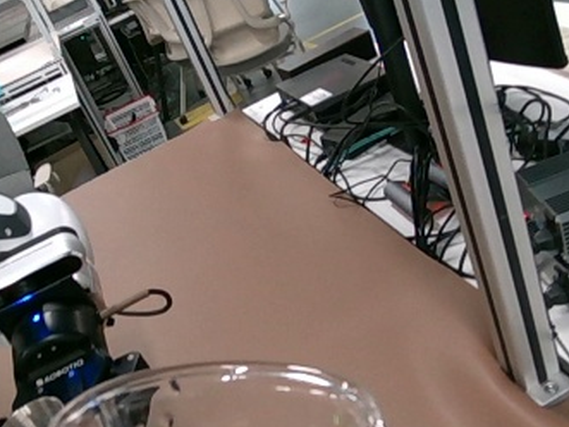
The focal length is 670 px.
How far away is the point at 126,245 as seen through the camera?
1.213 metres

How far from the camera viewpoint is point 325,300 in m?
0.844

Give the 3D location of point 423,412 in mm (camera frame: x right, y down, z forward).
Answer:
(134, 191, 631)

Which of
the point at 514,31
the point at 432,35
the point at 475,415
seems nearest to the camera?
the point at 432,35

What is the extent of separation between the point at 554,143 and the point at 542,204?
0.326 metres

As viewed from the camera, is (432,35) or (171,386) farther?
(432,35)

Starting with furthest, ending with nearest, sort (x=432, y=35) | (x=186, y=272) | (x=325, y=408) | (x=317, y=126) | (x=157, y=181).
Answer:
(x=157, y=181) > (x=317, y=126) > (x=186, y=272) > (x=432, y=35) > (x=325, y=408)

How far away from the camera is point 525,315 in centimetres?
56.0

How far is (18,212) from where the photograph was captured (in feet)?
1.934

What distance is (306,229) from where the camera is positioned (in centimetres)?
101.5

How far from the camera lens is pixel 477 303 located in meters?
0.726

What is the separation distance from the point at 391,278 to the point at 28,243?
46.1 cm

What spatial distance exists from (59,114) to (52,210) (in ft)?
6.689

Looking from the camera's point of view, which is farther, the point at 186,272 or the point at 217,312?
the point at 186,272

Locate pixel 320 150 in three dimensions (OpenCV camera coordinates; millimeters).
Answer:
(68, -116, 1252)

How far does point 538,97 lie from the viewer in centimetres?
108.8

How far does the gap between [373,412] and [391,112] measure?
1077 mm

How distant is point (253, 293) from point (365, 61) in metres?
0.715

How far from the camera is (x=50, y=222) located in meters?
0.600

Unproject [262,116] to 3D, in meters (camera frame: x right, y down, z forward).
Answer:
(-0.051, -0.224, 1.558)

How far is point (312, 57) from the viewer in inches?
62.26

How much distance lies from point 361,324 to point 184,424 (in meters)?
0.640

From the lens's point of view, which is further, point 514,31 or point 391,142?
point 391,142
